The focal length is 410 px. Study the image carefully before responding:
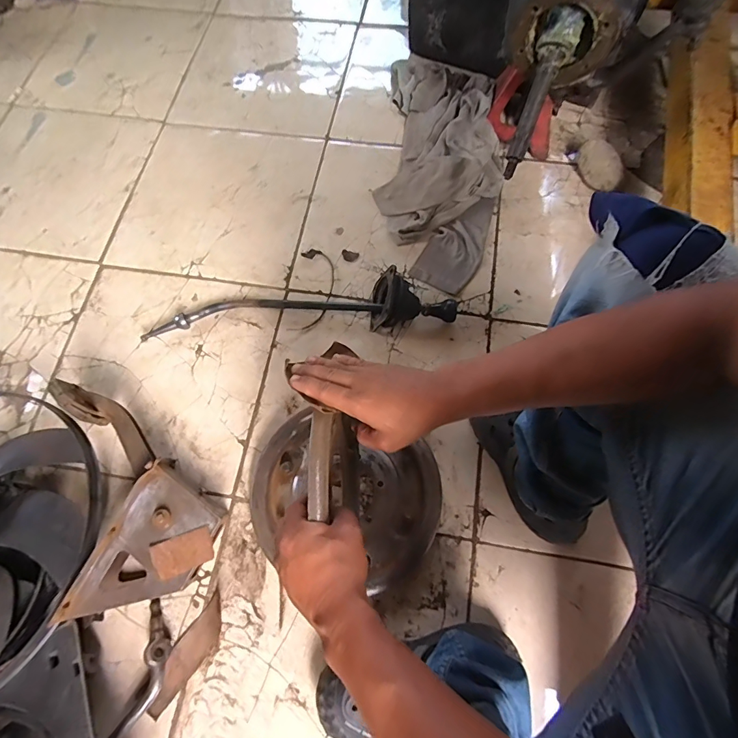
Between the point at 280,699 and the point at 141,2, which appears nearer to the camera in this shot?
the point at 280,699

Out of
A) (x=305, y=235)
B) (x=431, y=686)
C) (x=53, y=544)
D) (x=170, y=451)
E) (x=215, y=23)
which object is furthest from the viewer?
(x=215, y=23)

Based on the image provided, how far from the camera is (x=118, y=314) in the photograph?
31.13 inches

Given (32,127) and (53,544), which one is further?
(32,127)

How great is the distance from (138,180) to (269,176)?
11.14 inches

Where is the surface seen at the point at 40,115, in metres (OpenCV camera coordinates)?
(-0.741, -0.571, 0.918)

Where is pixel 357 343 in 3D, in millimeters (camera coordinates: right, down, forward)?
(-22, -49, 771)

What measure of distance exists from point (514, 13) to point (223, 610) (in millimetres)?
979

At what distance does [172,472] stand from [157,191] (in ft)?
1.997

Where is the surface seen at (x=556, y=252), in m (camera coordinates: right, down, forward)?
(0.367, -0.228, 0.800)

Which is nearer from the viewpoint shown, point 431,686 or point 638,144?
point 431,686

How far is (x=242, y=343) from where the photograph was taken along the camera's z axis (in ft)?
2.554

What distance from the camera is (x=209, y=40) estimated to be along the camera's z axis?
101.0 cm

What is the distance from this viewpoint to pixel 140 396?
74.8cm

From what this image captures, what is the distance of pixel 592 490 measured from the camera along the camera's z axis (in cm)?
52.1

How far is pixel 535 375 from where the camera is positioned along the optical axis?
0.337m

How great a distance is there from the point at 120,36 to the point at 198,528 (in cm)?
116.6

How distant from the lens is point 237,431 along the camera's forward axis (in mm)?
727

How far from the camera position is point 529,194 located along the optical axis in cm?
86.9

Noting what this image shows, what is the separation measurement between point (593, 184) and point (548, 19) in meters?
0.355

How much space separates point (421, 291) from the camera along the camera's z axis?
0.793m

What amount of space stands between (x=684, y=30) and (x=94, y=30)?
4.035ft

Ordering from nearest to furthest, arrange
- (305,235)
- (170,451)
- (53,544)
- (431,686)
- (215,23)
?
(431,686)
(53,544)
(170,451)
(305,235)
(215,23)
